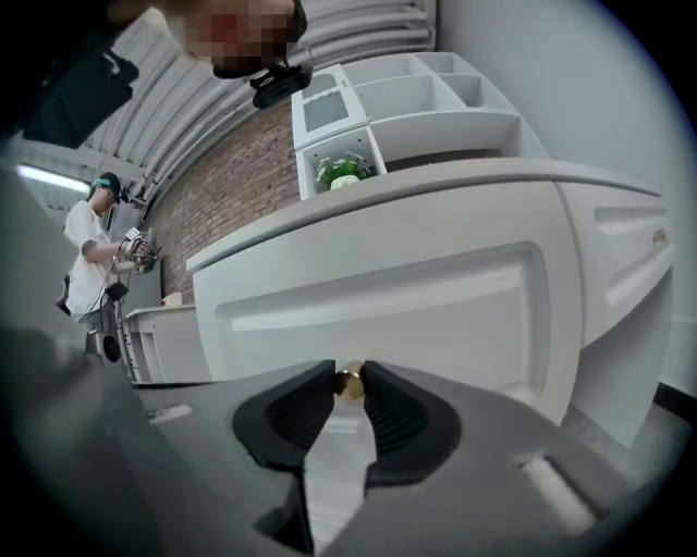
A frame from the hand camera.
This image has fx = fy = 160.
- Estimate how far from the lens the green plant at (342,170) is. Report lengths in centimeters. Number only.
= 53.5
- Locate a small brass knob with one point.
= (350,384)
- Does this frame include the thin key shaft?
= no
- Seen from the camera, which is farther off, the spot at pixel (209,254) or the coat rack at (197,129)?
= not found
